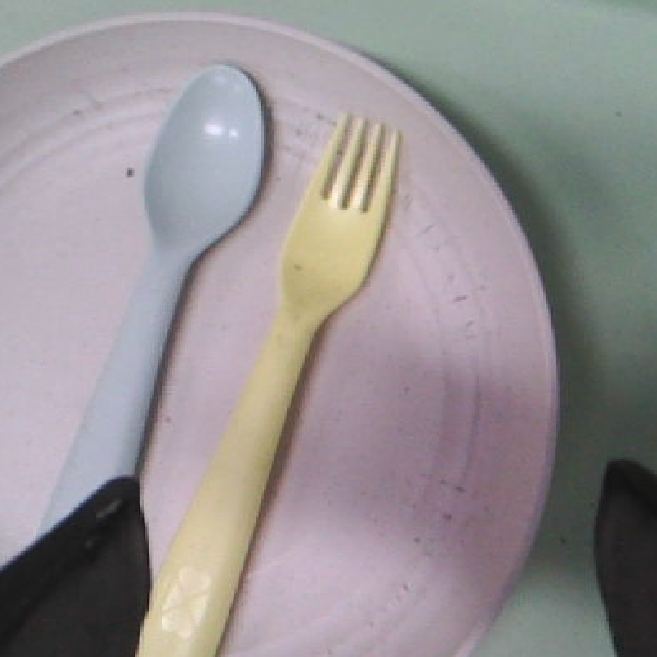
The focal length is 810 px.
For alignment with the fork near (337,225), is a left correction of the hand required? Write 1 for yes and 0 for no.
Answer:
1
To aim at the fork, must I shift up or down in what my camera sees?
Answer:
up
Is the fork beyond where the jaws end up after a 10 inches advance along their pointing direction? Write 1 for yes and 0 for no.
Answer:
0
